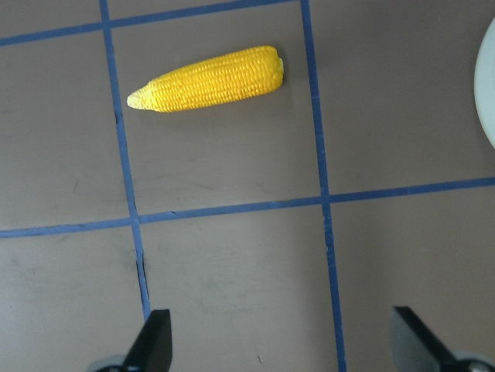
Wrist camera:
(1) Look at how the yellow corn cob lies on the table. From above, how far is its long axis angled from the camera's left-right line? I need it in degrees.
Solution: Around 12°.
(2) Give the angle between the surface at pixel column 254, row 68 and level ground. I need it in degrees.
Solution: Around 2°.
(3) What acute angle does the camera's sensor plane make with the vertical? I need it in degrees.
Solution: Around 83°.
